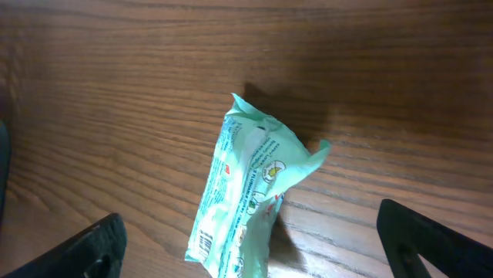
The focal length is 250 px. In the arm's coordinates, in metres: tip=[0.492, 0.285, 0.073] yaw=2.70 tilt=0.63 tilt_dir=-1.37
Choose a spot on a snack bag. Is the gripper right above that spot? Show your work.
Snack bag: at (263, 159)
Going straight down, the gripper lands at: (291, 197)
Gap right in the picture ≈ -0.004 m
Gap up in the picture ≈ 0.026 m
Picture right, in the arm's axes = (cos(yaw), sin(yaw)) = (cos(2.70), sin(2.70)) = (-0.904, 0.427)
Picture up, in the arm's axes = (-sin(yaw), cos(yaw)) = (-0.427, -0.904)
Move = gap right * picture right + gap up * picture up = -0.004 * (-0.904, 0.427) + 0.026 * (-0.427, -0.904) = (-0.007, -0.025) m
Target = tip + move = (0.492, 0.285) + (-0.007, -0.025) = (0.485, 0.260) m
Distance to move = sqrt((-0.007)^2 + (-0.025)^2) = 0.026 m
Lined up (within 0.02 m)? 0.026 >= 0.02, so no
